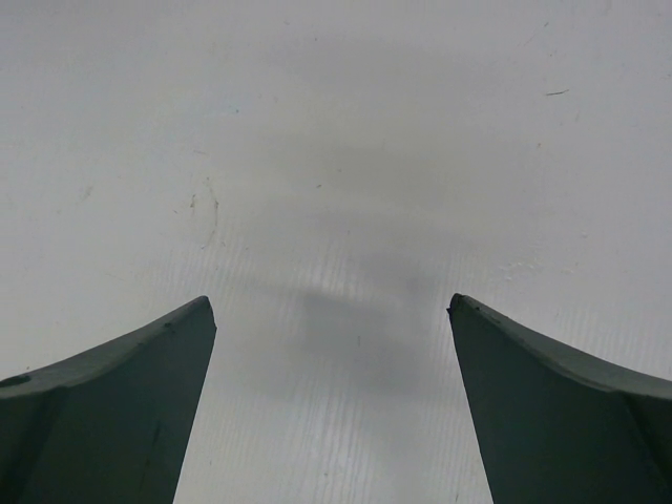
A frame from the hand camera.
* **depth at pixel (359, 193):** 10.3 inches.
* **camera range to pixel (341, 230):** 10.3 inches.
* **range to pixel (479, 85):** 10.2 inches.
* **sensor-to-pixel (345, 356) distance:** 10.0 inches.
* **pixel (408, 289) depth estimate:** 10.0 inches.
